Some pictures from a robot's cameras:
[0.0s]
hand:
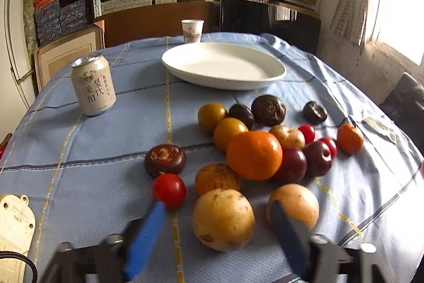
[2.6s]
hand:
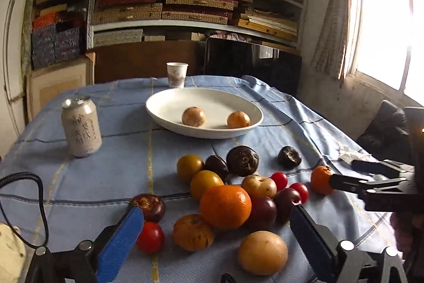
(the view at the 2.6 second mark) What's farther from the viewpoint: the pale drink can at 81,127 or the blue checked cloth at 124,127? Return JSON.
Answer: {"estimate": "blue checked cloth"}
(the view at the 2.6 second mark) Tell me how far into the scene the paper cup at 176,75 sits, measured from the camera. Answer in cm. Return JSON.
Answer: {"estimate_cm": 55.5}
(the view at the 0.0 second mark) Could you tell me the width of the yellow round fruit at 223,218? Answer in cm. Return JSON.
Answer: {"estimate_cm": 4.1}
